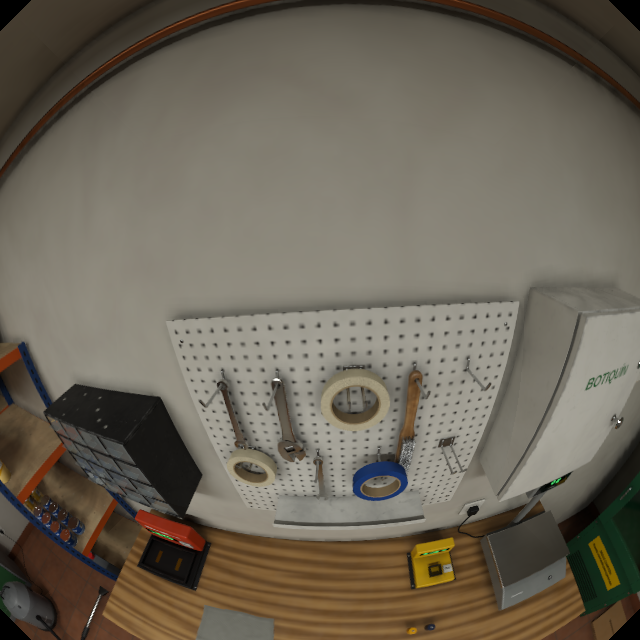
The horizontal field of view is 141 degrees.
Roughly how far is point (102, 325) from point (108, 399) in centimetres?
19.4

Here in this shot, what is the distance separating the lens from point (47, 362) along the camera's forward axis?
0.527 meters

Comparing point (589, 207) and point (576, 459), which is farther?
point (576, 459)

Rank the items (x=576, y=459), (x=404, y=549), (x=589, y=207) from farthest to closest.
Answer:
(x=404, y=549)
(x=576, y=459)
(x=589, y=207)

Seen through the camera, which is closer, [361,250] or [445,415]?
[361,250]

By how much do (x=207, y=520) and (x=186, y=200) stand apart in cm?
111.8

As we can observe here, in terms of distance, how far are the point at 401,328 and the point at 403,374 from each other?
86mm

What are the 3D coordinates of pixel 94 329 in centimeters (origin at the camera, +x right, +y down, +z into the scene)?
(-53.5, 2.3, 45.3)

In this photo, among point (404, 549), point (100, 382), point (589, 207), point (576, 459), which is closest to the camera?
point (589, 207)

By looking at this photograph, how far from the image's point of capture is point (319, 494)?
531 millimetres

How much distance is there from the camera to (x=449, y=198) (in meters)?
0.326

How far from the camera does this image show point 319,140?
1.013 ft

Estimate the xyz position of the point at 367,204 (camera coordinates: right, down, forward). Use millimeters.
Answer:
(68, -164, 341)

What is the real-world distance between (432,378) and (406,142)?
383 mm

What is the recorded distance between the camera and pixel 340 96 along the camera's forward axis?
0.915 feet

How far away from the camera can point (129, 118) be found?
11.15 inches

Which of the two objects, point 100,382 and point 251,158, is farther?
point 100,382

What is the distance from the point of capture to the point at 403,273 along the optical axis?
37.5cm

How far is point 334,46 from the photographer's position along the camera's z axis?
9.46 inches

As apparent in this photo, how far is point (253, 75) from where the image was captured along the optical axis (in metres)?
0.266

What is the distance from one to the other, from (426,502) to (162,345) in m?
0.796

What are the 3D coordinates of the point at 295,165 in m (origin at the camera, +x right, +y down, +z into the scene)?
(-0.035, -0.221, 0.325)

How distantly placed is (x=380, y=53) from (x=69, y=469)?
7.065 ft
